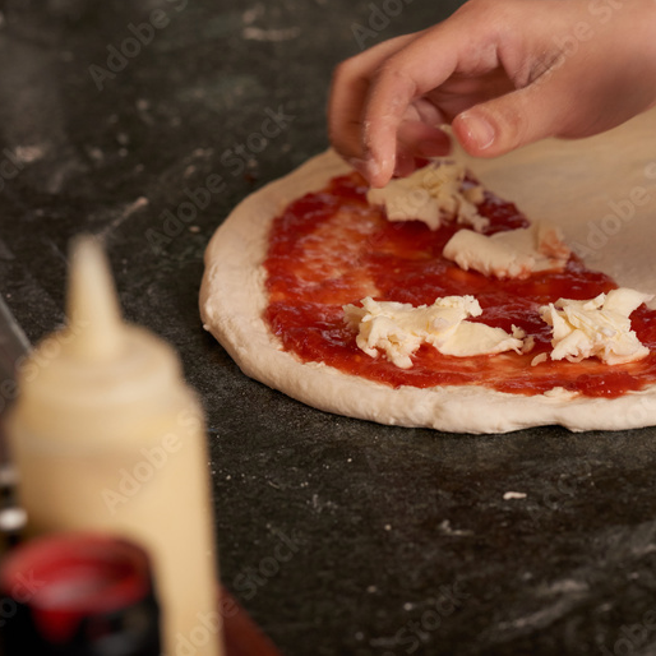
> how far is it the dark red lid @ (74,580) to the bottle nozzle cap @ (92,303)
0.077 metres
